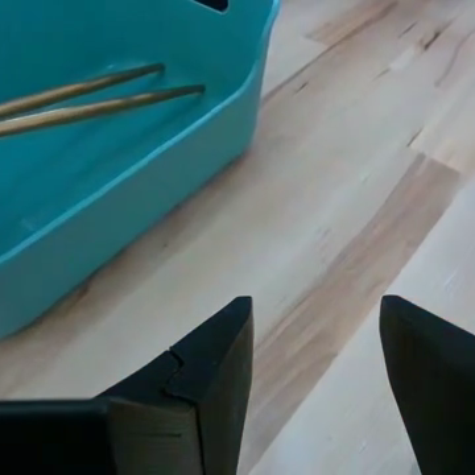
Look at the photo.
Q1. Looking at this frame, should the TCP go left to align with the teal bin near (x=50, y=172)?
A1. Yes

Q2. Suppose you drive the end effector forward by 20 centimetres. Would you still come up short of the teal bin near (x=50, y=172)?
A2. No

